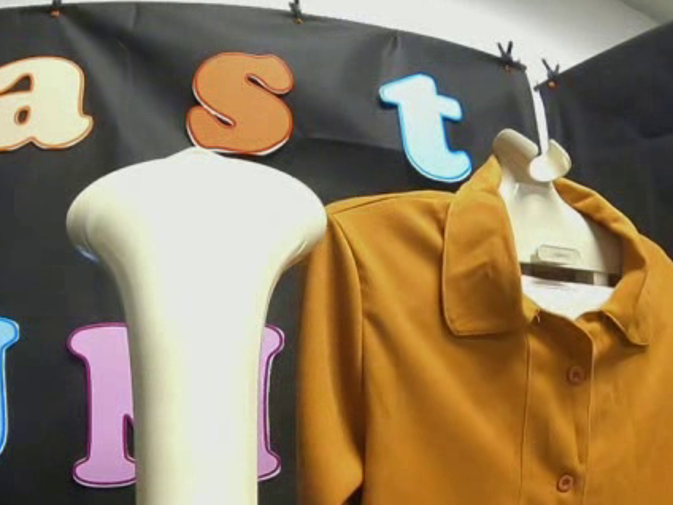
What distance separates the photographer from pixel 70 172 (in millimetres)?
841

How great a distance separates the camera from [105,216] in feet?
0.431

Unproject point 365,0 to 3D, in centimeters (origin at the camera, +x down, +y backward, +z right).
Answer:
(-75.7, -121.7, 12.2)

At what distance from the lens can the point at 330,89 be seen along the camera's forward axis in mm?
1079

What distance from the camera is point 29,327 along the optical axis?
747 mm

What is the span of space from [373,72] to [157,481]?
117.7cm

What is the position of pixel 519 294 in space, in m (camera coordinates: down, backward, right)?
(0.030, -0.383, 0.142)

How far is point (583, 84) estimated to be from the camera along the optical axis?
121.7cm

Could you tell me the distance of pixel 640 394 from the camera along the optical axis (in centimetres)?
41.6

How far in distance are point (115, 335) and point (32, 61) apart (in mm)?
663

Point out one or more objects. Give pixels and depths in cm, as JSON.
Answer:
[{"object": "shirt", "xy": [494, 458], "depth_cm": 36.4}]

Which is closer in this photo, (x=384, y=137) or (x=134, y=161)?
(x=134, y=161)

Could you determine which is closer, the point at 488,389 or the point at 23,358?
the point at 488,389

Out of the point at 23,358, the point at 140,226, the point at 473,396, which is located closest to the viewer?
the point at 140,226

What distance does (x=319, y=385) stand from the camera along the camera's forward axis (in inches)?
13.89

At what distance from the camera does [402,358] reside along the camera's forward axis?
368 millimetres

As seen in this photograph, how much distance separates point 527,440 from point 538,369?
6.5cm

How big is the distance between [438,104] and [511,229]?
87.6 cm
